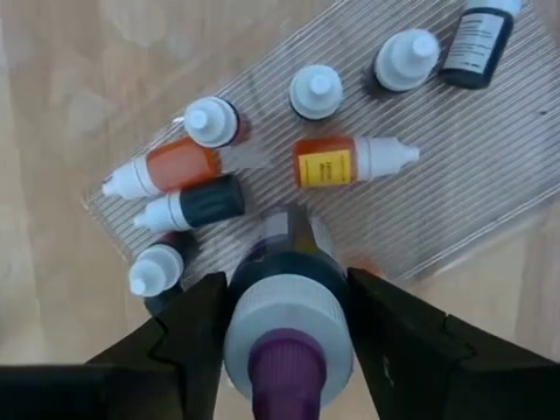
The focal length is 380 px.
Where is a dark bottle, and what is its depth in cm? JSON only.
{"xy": [487, 21], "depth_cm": 13.2}
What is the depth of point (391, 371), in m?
0.077
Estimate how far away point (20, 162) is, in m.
0.182
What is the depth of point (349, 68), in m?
0.157
